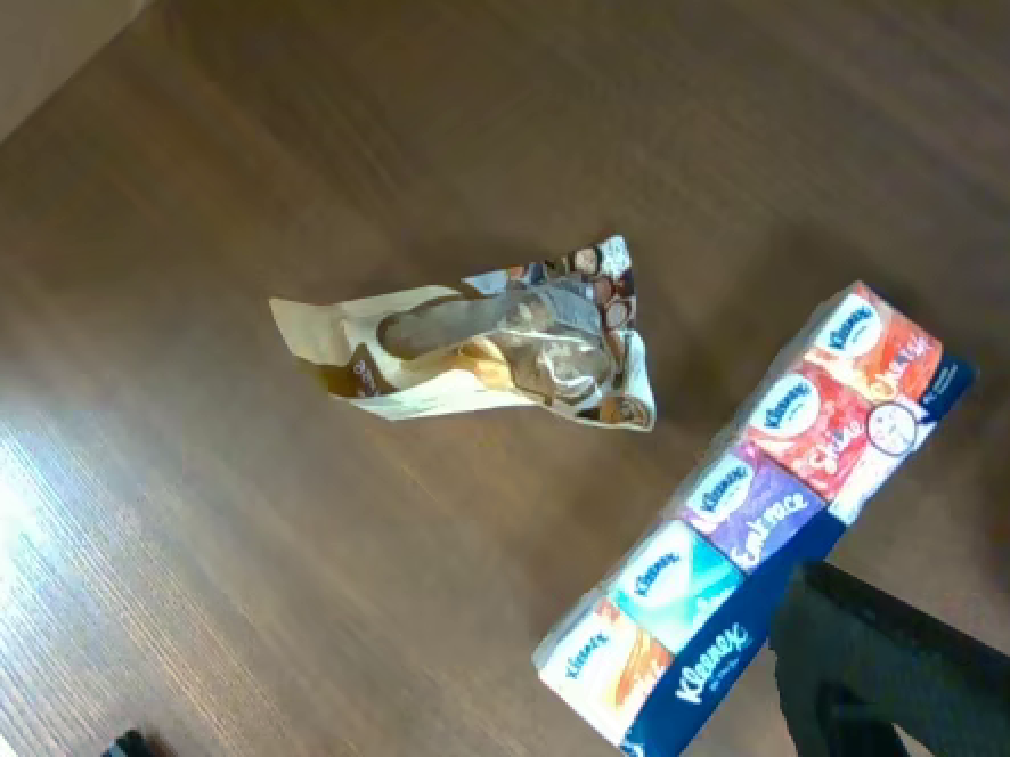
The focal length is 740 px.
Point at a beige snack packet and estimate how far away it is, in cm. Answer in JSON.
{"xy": [516, 338], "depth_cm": 40.8}
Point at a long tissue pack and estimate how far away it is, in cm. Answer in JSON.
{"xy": [641, 657], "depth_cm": 35.9}
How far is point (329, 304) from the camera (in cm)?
47.3
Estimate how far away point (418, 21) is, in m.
0.511
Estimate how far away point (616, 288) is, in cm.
44.3
